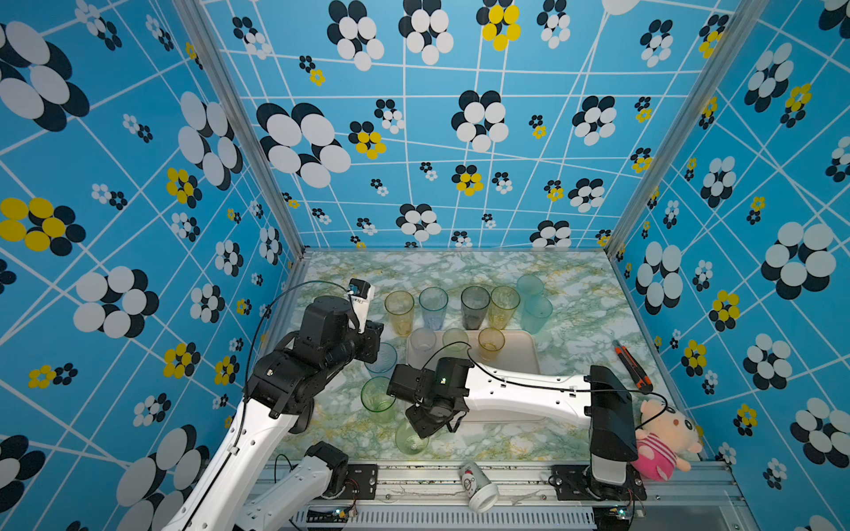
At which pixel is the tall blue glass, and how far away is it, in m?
(433, 300), 0.984 m
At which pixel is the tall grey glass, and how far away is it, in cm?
(475, 301), 97.8 cm
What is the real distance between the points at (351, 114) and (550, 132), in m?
0.559
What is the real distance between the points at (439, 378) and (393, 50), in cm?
76.0
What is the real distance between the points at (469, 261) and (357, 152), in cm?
52.5
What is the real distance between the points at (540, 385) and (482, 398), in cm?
8.7
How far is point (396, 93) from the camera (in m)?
0.855
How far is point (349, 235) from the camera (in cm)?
123.4
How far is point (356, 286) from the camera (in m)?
0.575
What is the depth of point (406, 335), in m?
0.999
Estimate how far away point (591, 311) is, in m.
1.054
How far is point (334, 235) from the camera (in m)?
1.236
